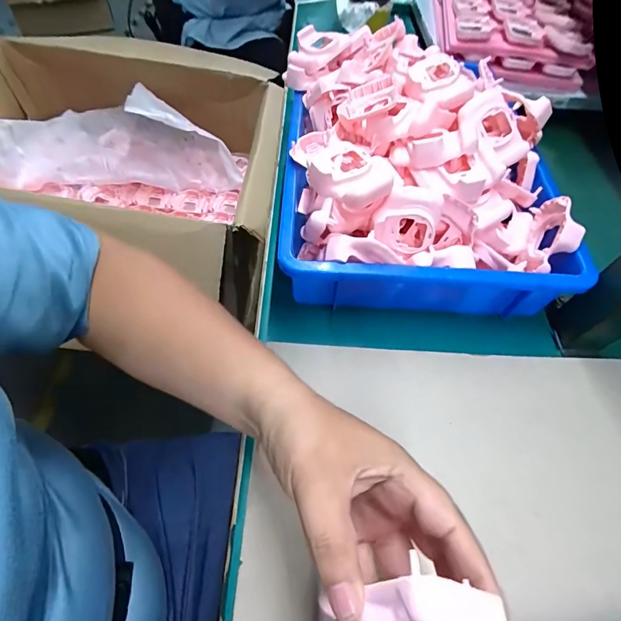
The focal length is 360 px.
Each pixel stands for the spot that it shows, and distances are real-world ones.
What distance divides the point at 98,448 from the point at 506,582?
43.8 cm

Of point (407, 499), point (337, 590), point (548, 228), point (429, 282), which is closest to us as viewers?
point (337, 590)

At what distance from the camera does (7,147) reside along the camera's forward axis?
2.347 ft

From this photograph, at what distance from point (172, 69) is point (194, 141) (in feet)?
0.47

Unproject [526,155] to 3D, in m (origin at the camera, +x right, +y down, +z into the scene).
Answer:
(0.232, -0.166, 0.391)

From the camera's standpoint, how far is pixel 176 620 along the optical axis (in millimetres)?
330

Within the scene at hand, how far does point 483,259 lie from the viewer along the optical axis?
1.172 ft

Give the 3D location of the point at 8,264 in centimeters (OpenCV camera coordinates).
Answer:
(-17.2, -2.6, 20.7)

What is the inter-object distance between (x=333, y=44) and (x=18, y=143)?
67.4cm

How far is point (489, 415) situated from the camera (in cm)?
32.7

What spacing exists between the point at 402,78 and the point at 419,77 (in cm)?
1.9

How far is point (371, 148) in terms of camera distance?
0.36m

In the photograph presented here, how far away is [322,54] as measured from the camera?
441 millimetres

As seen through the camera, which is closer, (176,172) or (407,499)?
(407,499)

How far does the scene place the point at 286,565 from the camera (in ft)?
0.94

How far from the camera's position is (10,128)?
2.358 ft

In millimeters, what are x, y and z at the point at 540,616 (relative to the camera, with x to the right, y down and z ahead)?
(157, 209, 249)

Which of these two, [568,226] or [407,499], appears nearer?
[407,499]

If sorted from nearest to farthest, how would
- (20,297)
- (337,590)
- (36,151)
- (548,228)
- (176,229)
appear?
(337,590)
(20,297)
(548,228)
(176,229)
(36,151)

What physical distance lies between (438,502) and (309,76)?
1.520 ft

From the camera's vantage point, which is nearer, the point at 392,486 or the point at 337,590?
the point at 337,590

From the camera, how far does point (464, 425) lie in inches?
12.69

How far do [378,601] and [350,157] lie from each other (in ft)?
1.05
